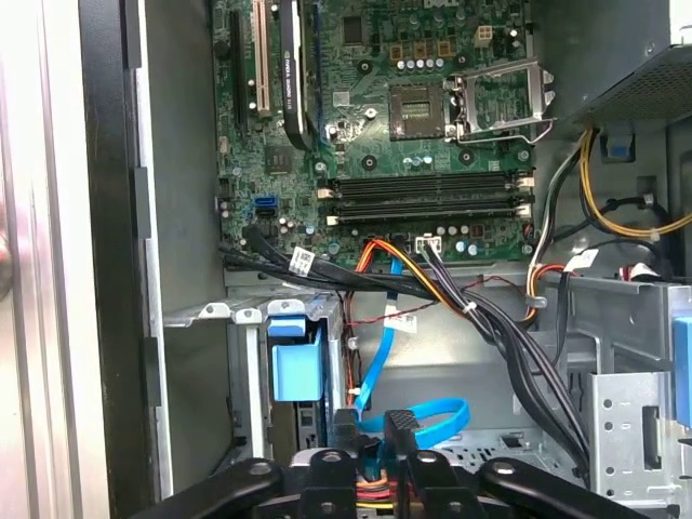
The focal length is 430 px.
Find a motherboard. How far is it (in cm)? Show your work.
Location: (366, 124)
Edges: (217, 132), (530, 132)
Apparent size = 530 - 217 = 313 px
True size ≈ 23.9 cm
Distance from the camera = focal length * true size / apparent size = 430 * 23.9 / 313 = 32.8 cm
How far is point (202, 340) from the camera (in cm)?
30.4
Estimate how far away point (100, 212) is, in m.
0.186
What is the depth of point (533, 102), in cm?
30.5
